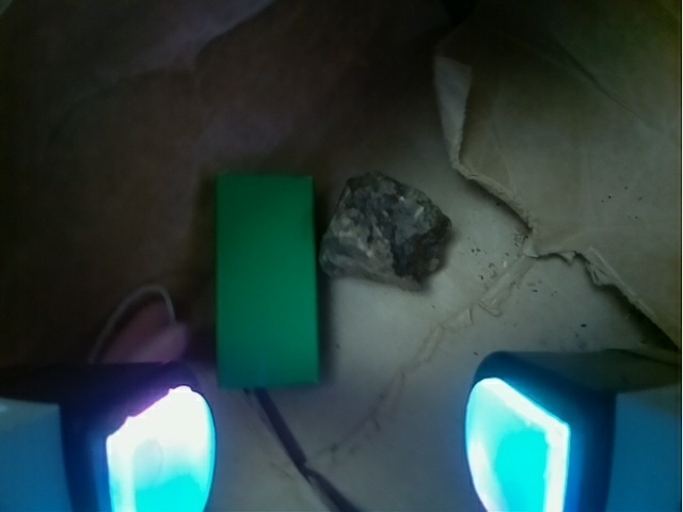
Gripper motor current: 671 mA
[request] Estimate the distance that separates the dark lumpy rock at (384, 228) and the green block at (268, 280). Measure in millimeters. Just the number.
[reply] 35
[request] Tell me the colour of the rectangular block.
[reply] The rectangular block is green.
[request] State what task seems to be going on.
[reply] The gripper seems to be positioned over a few objects, perhaps to pick one of them up.
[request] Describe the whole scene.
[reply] Two glowing gripper fingers reach in from the bottom of a dimly lit view. Beyond them, a green block and a rough, dark rock lie side by side on a pale, creased surface. Torn brown paper or card is at the upper right, and a blurry pink item sits at the left.
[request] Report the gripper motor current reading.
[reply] 671 mA
